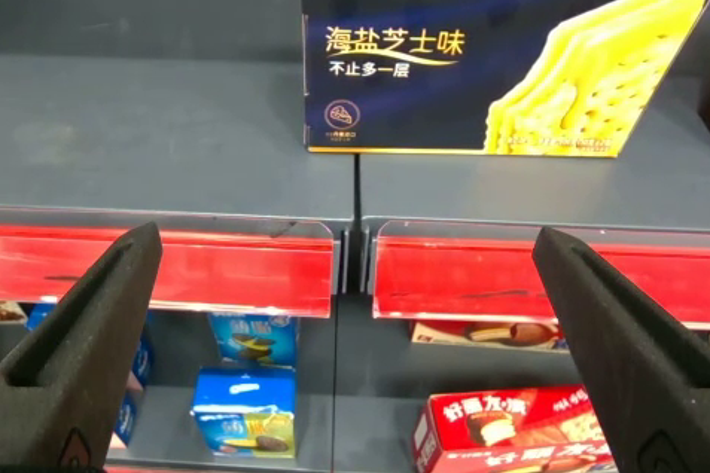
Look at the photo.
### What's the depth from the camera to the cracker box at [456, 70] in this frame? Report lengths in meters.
About 0.223 meters from the camera.

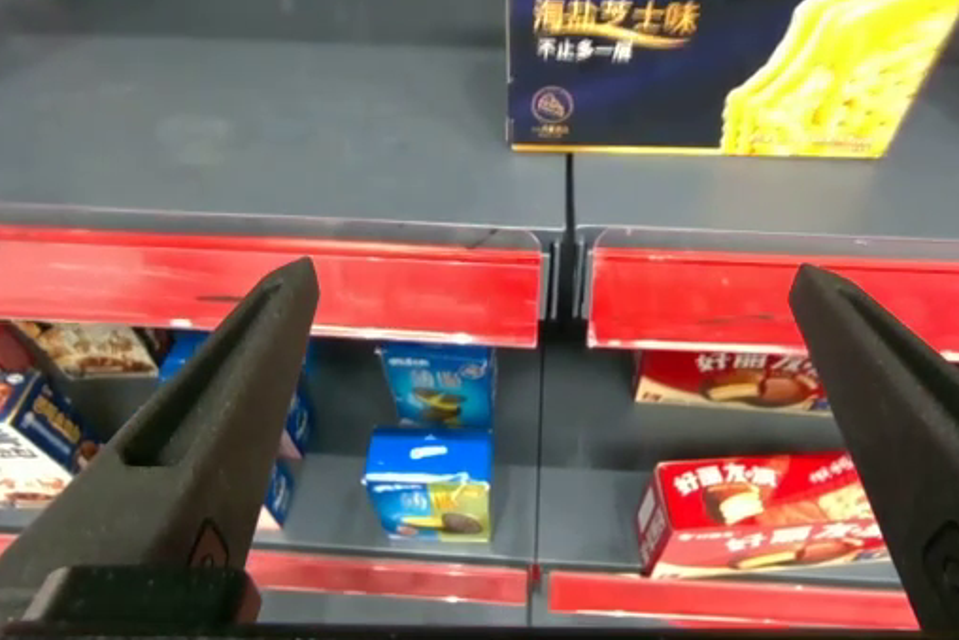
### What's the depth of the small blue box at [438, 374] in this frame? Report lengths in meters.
About 0.552 meters from the camera.

